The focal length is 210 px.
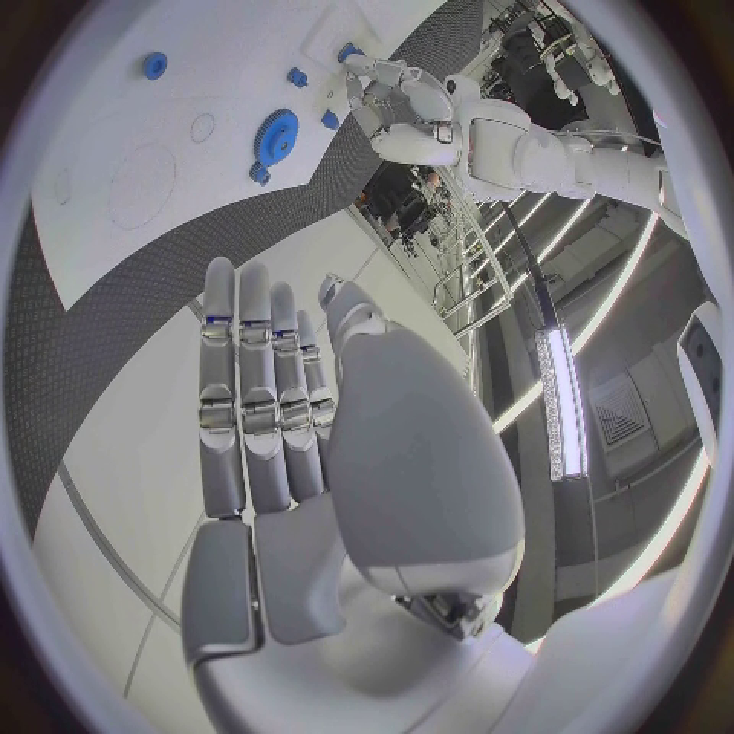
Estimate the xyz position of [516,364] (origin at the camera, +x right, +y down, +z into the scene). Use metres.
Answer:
(2.325, -0.032, 2.558)

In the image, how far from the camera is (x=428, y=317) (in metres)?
1.465

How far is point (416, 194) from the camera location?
61.57 inches

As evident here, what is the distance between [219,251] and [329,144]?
21.3cm

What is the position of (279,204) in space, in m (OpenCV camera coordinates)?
(-0.126, -0.207, 0.276)

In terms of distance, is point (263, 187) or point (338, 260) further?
point (338, 260)

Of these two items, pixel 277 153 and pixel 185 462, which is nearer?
pixel 277 153

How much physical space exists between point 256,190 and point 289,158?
5.6cm

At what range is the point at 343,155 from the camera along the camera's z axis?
317 mm

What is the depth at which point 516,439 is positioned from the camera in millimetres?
2231

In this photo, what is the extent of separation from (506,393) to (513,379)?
20.0cm

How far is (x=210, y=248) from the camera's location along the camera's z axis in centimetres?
20.4

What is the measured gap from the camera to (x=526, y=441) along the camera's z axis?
205.6cm

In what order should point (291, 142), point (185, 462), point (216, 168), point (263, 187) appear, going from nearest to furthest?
1. point (216, 168)
2. point (291, 142)
3. point (263, 187)
4. point (185, 462)

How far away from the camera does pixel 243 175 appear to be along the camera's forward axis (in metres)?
0.165

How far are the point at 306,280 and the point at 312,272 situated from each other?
50 millimetres

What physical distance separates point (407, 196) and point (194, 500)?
2192 millimetres

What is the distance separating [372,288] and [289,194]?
975 mm

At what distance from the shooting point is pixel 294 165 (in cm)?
23.0

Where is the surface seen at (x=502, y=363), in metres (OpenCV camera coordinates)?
(2.191, -0.052, 2.734)

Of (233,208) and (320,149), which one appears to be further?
(320,149)

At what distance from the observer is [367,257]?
121.4cm

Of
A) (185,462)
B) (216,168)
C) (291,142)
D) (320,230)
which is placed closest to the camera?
(216,168)
